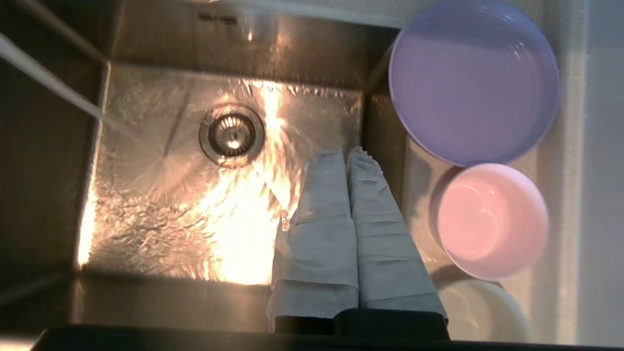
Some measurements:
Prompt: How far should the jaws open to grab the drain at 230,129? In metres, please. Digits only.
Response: 0.118

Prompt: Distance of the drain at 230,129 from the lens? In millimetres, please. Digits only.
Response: 590

